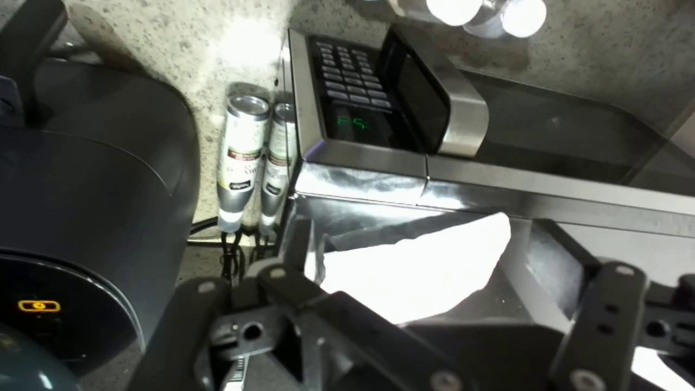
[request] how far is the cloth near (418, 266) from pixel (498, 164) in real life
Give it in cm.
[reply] About 10.4cm apart.
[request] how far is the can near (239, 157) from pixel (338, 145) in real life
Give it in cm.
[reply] About 28.1cm apart.
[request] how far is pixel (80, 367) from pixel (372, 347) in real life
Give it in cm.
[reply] About 35.7cm apart.
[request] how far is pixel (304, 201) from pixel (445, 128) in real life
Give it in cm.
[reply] About 11.4cm apart.
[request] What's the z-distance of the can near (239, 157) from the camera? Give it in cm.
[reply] I'd say 51.1cm.
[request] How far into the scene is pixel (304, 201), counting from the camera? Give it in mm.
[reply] The camera is 270mm from pixel (304, 201).
